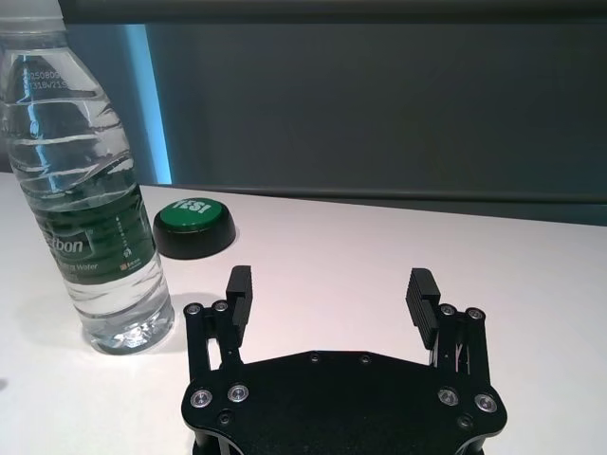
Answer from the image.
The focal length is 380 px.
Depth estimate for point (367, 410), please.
9.9 cm
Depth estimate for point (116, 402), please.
24.2 cm
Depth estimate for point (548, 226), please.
43.4 cm
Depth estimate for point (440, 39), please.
66.5 cm
